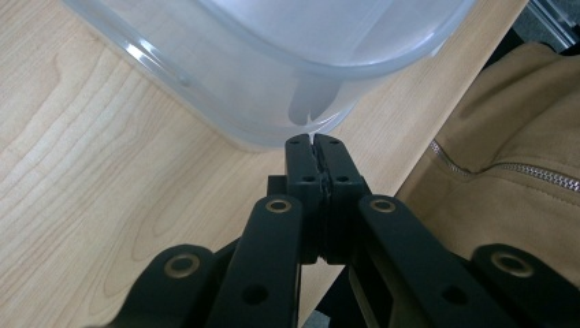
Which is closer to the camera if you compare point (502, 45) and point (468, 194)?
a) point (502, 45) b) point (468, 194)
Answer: b
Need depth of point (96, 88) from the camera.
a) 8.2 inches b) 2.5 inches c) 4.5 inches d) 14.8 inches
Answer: a
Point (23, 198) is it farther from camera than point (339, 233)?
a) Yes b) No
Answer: a
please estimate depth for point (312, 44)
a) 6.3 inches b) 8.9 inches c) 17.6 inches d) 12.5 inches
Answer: b
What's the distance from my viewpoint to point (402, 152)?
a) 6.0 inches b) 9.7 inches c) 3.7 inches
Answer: b
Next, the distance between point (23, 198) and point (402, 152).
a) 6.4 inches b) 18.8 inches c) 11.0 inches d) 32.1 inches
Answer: c
